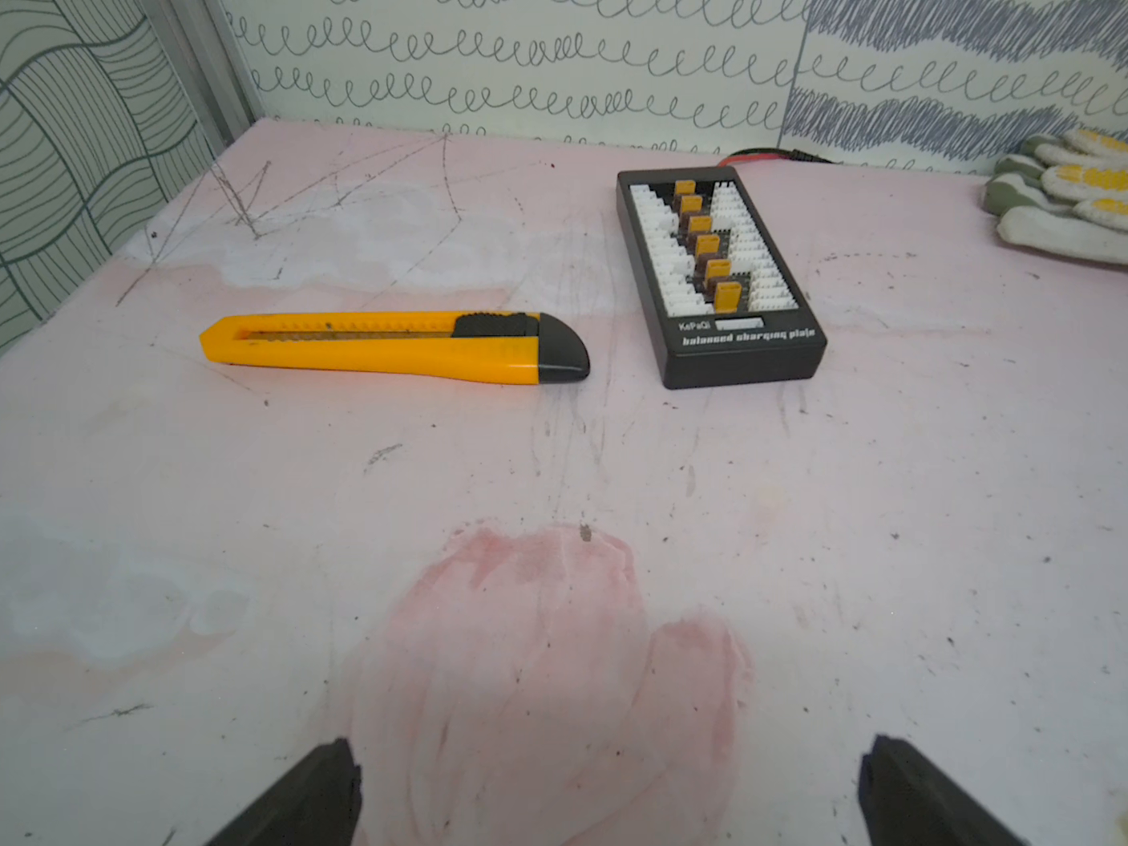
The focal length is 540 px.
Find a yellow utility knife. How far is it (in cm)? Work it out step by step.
Position in the image: (485, 346)
Edges: (200, 339), (586, 350)
Size in the image = √((586 - 200)² + (350 - 339)²) = 386 px
Real size ≈ 16.2 cm
Distance = focal length × real size / size in the image = 540 × 16.2 / 386 = 22.7 cm
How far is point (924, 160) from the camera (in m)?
0.399
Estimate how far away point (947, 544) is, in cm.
19.1
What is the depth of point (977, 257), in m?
0.301
